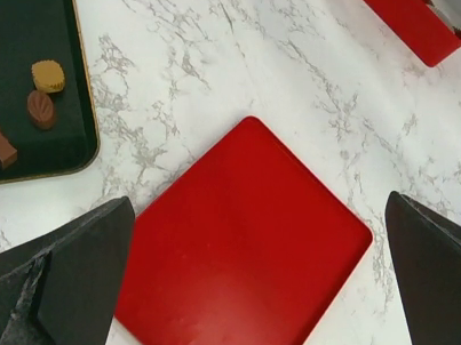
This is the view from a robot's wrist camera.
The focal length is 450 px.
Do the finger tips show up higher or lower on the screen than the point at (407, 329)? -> higher
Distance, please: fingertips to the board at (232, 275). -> approximately 0.31m
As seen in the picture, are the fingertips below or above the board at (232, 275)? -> above
